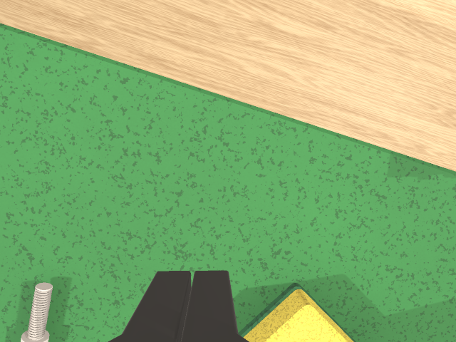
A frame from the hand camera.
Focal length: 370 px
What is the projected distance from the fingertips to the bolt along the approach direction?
Estimated 7.6 cm.
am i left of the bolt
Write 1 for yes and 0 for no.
0
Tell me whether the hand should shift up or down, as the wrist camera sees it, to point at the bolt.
Move the hand down.
